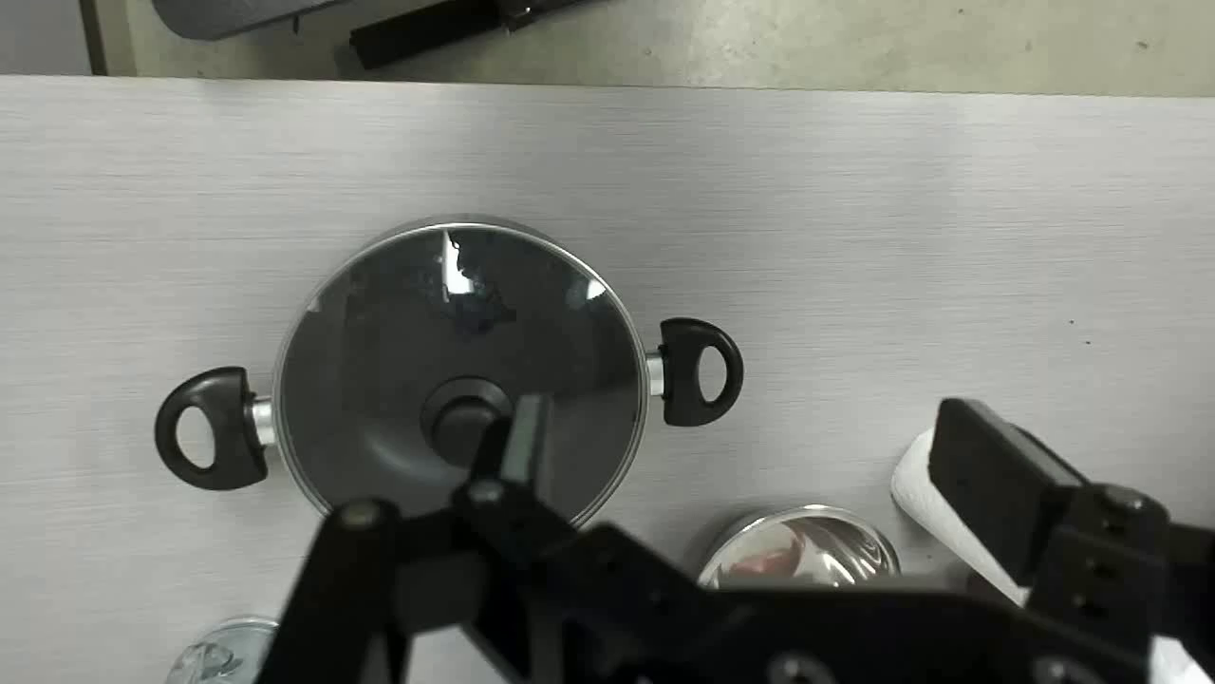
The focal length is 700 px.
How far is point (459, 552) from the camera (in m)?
0.110
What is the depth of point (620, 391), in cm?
47.0
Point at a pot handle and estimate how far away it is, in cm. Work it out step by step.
Position in the image: (680, 379)
Opposite edges: (698, 320), (705, 424)
Size in the image = √((705 - 698)² + (424 - 320)²) = 104 px
Actual size ≈ 7.4 cm
Distance from the camera = focal length · actual size / size in the image = 700 · 7.4 / 104 = 49.8 cm
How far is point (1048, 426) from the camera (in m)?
0.702
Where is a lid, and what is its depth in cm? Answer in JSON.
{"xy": [400, 322], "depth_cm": 47.1}
